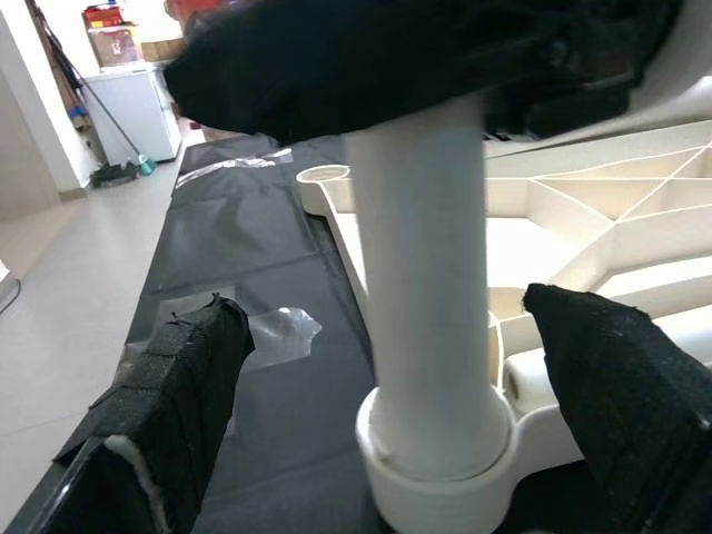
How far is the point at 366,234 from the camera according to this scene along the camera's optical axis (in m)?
0.122

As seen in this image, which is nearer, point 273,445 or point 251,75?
point 251,75

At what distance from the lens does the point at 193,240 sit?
17.45 inches

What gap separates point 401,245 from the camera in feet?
0.381

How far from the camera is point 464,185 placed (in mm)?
110

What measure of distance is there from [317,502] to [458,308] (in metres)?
0.115

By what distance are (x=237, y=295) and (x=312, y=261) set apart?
6.9cm

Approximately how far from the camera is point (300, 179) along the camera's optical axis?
471 millimetres

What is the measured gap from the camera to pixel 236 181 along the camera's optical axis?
58.0cm

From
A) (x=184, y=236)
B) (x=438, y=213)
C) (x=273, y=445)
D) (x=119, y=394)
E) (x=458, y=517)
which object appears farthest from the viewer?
(x=184, y=236)

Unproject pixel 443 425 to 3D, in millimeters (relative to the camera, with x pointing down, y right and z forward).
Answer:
(49, 25, 142)

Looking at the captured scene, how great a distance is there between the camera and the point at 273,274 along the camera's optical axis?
370 millimetres

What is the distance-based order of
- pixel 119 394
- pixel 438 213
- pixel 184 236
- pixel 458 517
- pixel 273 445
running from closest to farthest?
pixel 119 394 → pixel 438 213 → pixel 458 517 → pixel 273 445 → pixel 184 236

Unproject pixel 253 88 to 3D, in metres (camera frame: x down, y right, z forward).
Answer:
(-0.032, -0.019, 0.079)

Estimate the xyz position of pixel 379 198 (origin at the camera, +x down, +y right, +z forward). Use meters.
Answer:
(-0.018, 0.004, 0.113)

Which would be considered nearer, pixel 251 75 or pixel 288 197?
pixel 251 75

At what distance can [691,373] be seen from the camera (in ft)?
0.209

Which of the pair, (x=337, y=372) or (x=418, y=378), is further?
(x=337, y=372)

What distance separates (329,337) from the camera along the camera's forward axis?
0.939ft

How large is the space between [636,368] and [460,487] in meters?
0.097

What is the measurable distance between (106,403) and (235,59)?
0.058m

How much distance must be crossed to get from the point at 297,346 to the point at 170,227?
270 mm

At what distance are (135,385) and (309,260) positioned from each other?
0.316 meters
